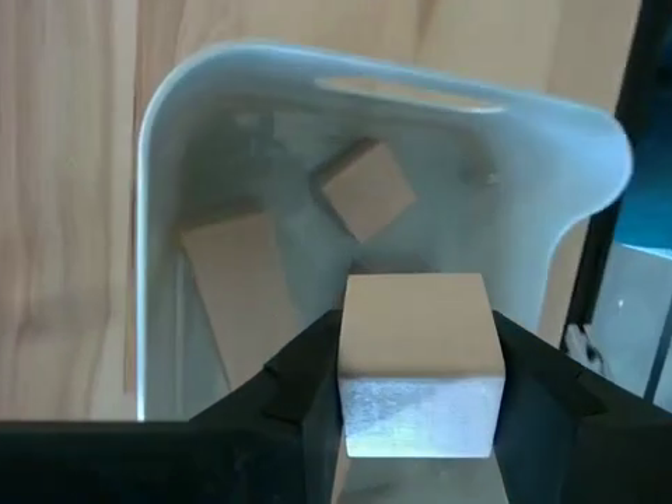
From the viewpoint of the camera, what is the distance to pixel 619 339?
4.397ft

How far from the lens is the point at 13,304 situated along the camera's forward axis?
16.8cm

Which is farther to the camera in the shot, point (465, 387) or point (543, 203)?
point (543, 203)

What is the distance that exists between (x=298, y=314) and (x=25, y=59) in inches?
5.15

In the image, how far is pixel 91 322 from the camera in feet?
0.583

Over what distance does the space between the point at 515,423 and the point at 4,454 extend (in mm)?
71

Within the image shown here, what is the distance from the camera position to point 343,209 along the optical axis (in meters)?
0.184

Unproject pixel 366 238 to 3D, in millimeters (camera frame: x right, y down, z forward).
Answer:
(13, -6, 191)

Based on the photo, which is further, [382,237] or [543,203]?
[382,237]

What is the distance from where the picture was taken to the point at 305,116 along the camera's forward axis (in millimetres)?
185

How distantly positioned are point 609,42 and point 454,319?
0.223 m

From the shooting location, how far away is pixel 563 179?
0.501 ft

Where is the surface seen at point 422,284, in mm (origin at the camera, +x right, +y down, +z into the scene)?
(19, 7, 100)

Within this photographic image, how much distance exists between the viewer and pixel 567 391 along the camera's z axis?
6.6 cm

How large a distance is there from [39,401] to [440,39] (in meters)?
0.219

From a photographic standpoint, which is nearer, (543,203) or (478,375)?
(478,375)

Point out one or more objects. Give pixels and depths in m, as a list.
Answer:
- tan block [419, 361]: 0.082 m

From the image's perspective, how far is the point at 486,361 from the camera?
0.265ft
